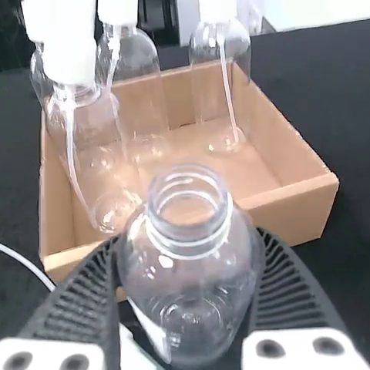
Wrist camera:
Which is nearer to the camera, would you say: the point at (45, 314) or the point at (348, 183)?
point at (45, 314)
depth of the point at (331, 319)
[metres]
0.084
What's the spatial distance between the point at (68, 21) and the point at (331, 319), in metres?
0.147
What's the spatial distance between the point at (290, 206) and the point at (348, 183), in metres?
0.086
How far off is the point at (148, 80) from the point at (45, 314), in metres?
0.176
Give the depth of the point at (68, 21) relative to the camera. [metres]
0.149
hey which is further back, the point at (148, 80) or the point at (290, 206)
point at (148, 80)
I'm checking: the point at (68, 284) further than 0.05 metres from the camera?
yes
